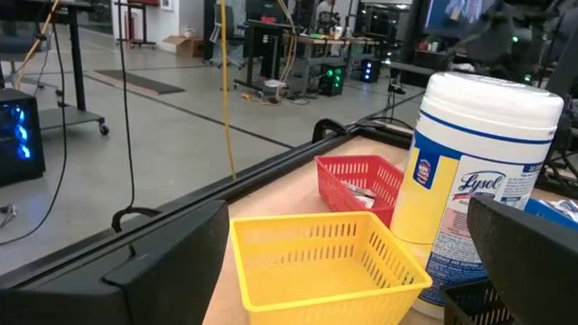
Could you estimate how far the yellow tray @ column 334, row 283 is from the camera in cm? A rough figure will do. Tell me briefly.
Approximately 34 cm.
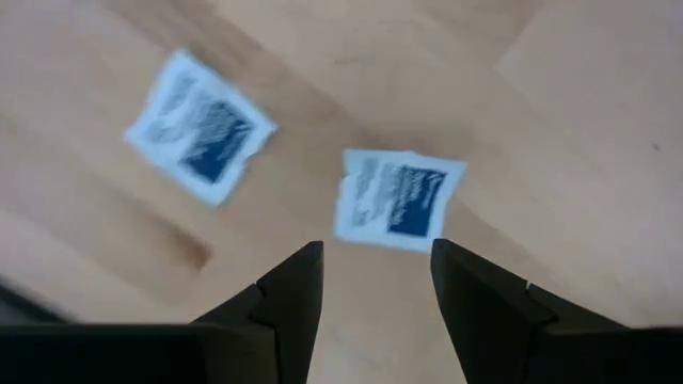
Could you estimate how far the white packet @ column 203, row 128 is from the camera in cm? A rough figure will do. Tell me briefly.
Approximately 15 cm.
